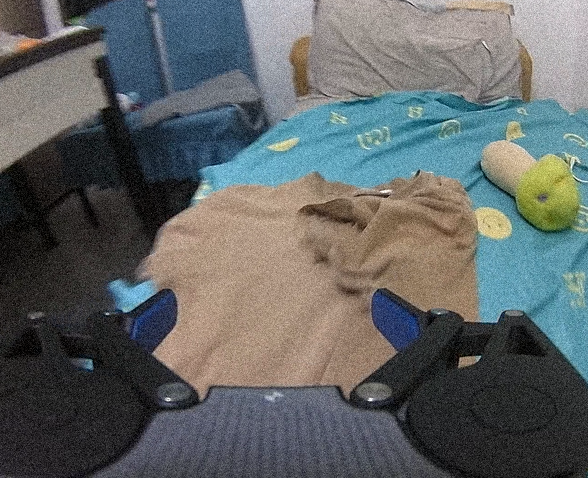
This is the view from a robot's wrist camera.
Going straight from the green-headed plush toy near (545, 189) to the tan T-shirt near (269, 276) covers 16 in.
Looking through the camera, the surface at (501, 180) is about 19 in away.
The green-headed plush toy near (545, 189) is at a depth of 15 in.
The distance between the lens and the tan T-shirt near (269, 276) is 15 in.
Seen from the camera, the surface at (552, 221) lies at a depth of 16 in.
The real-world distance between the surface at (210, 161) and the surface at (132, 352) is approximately 42 in.
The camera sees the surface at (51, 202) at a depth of 59 in.
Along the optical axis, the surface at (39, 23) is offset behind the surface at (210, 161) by 7 in.
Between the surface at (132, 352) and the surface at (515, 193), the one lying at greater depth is the surface at (515, 193).
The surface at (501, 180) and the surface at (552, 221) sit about 5 in from each other.
